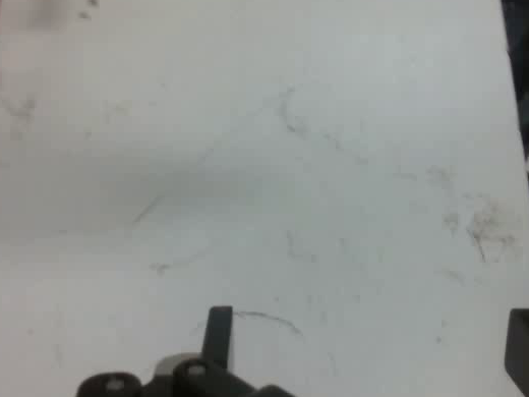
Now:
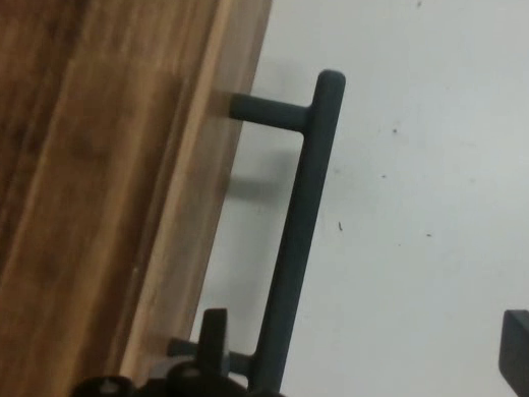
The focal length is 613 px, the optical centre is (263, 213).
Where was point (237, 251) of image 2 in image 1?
out of view
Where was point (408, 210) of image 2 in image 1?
out of view
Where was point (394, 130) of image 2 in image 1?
out of view
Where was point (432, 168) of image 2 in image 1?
out of view
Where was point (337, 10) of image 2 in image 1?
out of view
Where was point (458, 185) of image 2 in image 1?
out of view
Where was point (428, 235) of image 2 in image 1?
out of view
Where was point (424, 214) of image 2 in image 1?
out of view
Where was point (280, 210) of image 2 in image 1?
out of view
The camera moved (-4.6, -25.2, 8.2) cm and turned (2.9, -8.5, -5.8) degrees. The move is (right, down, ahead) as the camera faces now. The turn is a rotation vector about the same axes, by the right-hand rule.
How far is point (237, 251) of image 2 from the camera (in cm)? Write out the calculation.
In image 1: out of view, so can't triangulate
Depth by eye ≈ 37.3 cm
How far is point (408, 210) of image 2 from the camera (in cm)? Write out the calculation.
In image 1: out of view, so can't triangulate
Depth by eye ≈ 37.1 cm
